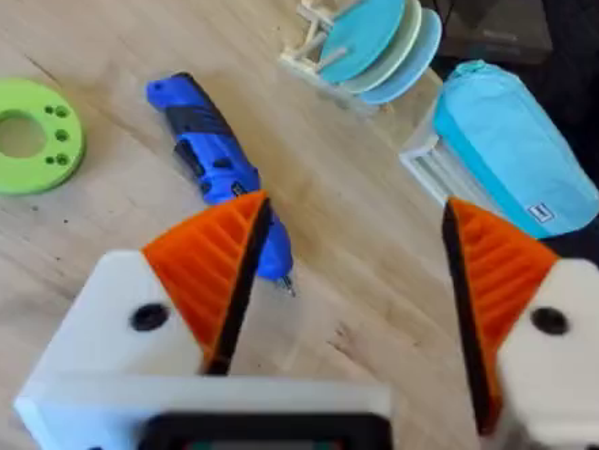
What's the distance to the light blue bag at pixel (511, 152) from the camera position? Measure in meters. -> approx. 0.534m
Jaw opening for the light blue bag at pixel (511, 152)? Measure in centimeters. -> approx. 10.1cm
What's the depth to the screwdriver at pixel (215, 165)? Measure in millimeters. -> approx. 433mm
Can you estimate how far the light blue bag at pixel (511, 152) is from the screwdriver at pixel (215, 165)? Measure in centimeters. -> approx. 31.0cm
